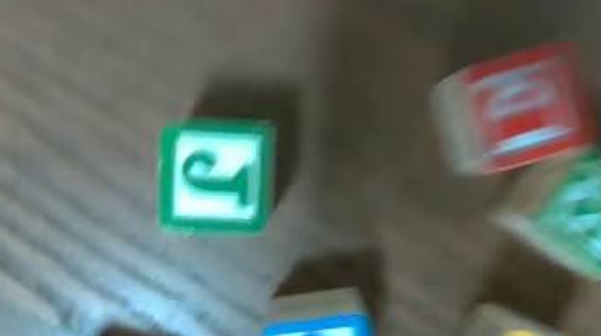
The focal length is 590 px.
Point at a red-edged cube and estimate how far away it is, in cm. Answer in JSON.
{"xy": [511, 112], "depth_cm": 16.2}
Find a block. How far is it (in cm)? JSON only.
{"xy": [319, 333], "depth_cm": 16.6}
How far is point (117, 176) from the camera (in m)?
0.19
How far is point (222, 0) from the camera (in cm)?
18.8
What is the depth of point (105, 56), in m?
0.19
